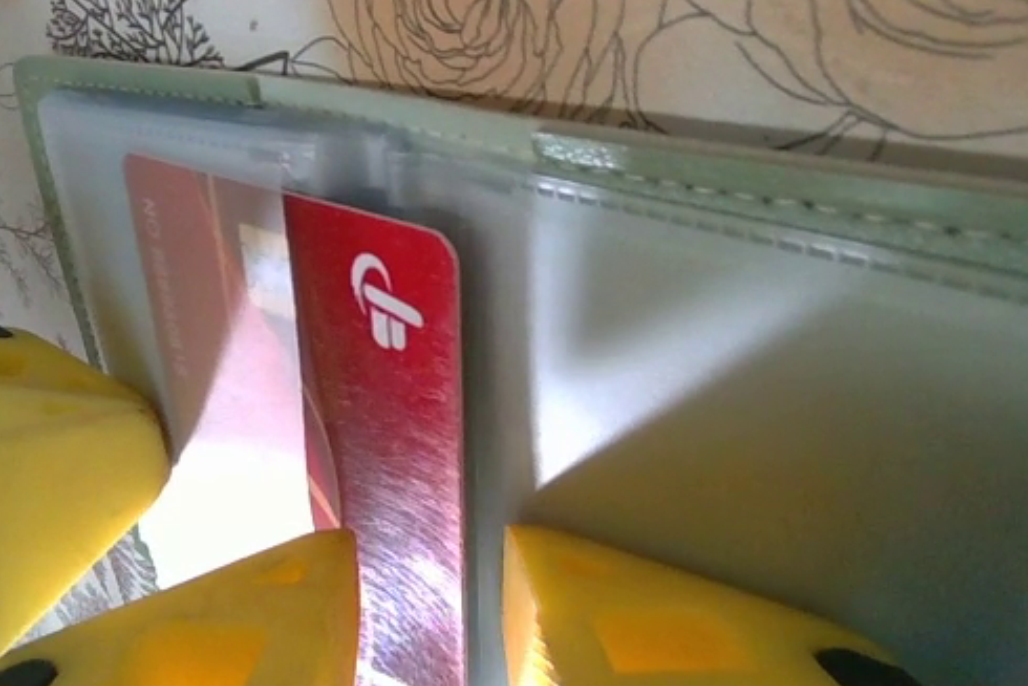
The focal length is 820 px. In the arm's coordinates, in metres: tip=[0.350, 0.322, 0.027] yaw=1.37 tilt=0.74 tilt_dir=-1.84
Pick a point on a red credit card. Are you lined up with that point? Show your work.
Red credit card: at (395, 424)
Going straight down, the gripper lands at: (455, 547)
Error right in the image ≈ -0.008 m
Error up in the image ≈ 0.015 m
Image right, in the arm's axes = (cos(yaw), sin(yaw)) = (cos(1.37), sin(1.37)) = (0.199, 0.980)
Image up, in the arm's axes = (-sin(yaw), cos(yaw)) = (-0.980, 0.199)
Move = error right × image right + error up × image up = -0.008 × (0.199, 0.980) + 0.015 × (-0.980, 0.199) = (-0.016, -0.005) m
New position = tip + move = (0.350, 0.322) + (-0.016, -0.005) = (0.334, 0.317) m
Distance to move = √((-0.016)² + (-0.005)²) = 0.017 m
Lined up (within 0.02 m)? 0.017 < 0.02, so yes
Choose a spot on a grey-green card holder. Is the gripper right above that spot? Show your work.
Grey-green card holder: at (836, 183)
Going straight down, the gripper lands at: (455, 547)
Error right in the image ≈ 0.032 m
Error up in the image ≈ 0.049 m
Image right, in the arm's axes = (cos(yaw), sin(yaw)) = (cos(1.37), sin(1.37)) = (0.199, 0.980)
Image up, in the arm's axes = (-sin(yaw), cos(yaw)) = (-0.980, 0.199)
Move = error right × image right + error up × image up = 0.032 × (0.199, 0.980) + 0.049 × (-0.980, 0.199) = (-0.042, 0.041) m
New position = tip + move = (0.350, 0.322) + (-0.042, 0.041) = (0.308, 0.363) m
Distance to move = √((-0.042)² + 0.041²) = 0.059 m
Lined up (within 0.02 m)? 0.059 ≥ 0.02, so no
